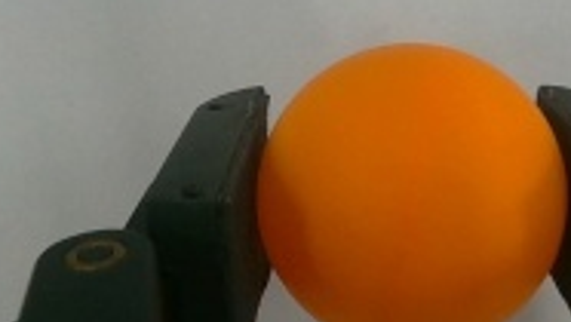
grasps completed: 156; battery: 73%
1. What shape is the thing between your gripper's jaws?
It is round, like a sphere.
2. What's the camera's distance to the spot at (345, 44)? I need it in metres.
approximately 0.136 m
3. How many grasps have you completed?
I have completed 156 grasps.
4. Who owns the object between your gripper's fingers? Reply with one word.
Unknown
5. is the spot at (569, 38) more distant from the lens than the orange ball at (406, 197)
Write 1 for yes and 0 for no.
1
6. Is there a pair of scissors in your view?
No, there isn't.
